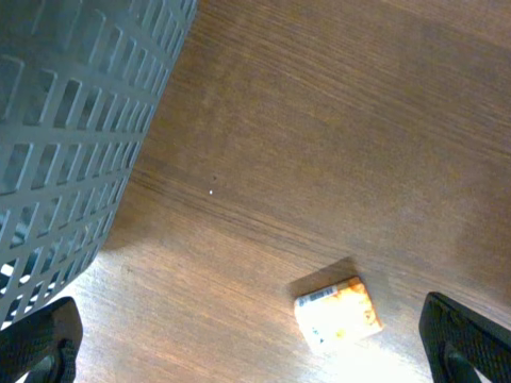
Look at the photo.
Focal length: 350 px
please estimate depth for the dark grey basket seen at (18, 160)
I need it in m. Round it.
approximately 0.16 m
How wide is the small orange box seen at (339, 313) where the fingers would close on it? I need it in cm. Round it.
approximately 8 cm
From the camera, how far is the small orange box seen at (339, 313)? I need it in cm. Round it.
approximately 35 cm
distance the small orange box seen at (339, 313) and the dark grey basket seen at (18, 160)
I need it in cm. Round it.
approximately 30 cm
